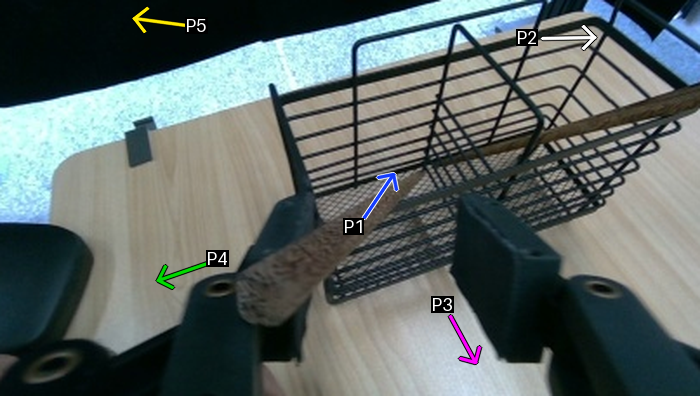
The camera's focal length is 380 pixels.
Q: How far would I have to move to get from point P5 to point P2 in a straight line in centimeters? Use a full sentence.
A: The Euclidean distance from point P5 to point P2 measures 101.3 cm.
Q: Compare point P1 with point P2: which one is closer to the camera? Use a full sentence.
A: In the depth comparison of point P1 and point P2, the closer one is point P1.
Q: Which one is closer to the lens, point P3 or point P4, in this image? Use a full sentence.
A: Out of point P3 and point P4, closest to the camera is point P3.
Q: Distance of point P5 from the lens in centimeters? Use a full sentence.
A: Relative to the camera, point P5 sits at a depth of 95.1 cm.
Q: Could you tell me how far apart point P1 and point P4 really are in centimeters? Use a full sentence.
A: The actual distance between point P1 and point P4 is close to 19.9 cm.
